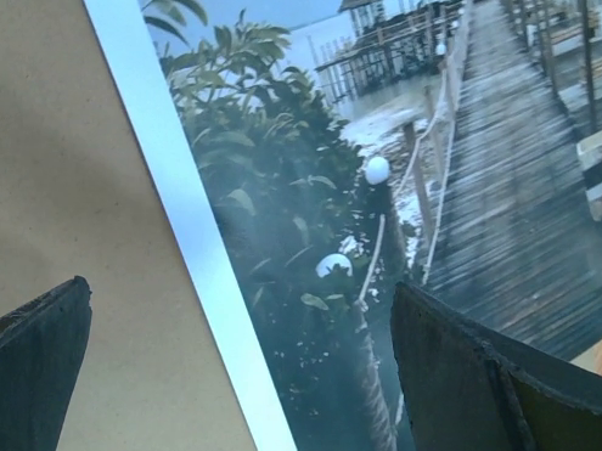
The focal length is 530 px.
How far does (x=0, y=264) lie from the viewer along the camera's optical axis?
0.16 m

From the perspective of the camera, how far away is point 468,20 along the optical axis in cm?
23.1

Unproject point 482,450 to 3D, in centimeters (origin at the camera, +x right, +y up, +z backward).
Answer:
(3.2, -4.0, -9.6)

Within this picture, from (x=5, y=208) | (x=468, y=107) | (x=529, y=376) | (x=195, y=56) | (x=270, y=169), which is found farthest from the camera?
(x=468, y=107)

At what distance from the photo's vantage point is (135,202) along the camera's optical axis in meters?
0.18

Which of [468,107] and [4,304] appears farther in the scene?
[468,107]

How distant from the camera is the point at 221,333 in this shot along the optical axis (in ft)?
0.67

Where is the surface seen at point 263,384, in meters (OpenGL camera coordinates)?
(-0.016, -0.067, -0.219)

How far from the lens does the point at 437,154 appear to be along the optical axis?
237mm

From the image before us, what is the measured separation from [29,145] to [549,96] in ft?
0.76

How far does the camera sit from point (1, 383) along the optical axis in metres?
0.09

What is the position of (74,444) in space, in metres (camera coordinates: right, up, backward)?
(-0.084, -0.081, -0.185)

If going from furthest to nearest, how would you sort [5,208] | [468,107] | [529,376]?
[468,107], [5,208], [529,376]

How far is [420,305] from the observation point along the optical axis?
129 millimetres

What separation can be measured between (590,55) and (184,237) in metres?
0.22

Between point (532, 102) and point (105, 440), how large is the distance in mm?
238

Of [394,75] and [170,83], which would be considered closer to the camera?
[170,83]

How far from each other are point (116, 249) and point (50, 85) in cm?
5.8

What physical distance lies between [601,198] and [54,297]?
28.0 centimetres

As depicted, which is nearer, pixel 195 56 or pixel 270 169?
pixel 195 56

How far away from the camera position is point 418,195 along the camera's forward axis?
237 millimetres

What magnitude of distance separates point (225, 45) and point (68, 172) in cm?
7.0

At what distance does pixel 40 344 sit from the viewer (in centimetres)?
10.6
